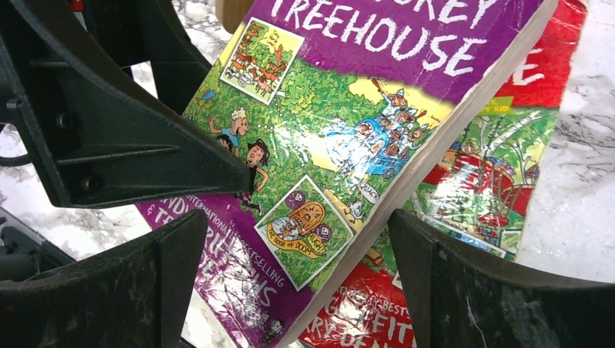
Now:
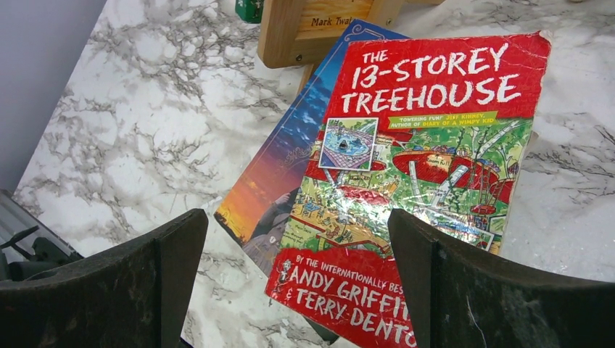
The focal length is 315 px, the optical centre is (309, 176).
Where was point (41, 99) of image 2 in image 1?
out of view
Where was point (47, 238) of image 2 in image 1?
[15, 227]
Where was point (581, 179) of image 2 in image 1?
[591, 153]
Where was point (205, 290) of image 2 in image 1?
hidden
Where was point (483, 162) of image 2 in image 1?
[494, 161]
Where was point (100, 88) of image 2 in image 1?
hidden
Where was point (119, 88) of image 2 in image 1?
hidden
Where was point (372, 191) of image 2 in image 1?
hidden
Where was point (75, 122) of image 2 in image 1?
hidden
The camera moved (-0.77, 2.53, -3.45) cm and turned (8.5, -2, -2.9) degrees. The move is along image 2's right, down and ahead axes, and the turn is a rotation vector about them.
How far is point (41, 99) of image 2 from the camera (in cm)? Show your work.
Match in image 1: out of view, so can't triangulate
Depth by eye: about 61.6 cm
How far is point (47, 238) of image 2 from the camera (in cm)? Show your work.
Match in image 1: (15, 227)
Lens distortion: small
With the camera's turn undone = (15, 227) rotated by (-8.5, 2, 2.9) degrees = (23, 259)
Parallax in x = 23 - 47 = -24 px
Pixels from centre = 23 - 309 = -286 px
Depth = (focal length * move right - pixels from centre * move ahead) / parallax = (315 * (-0.77) - (-286) * (-3.45)) / (-24) = (-242.55 - 986.7) / (-24) = -1229.25 / (-24) = 51.2 cm
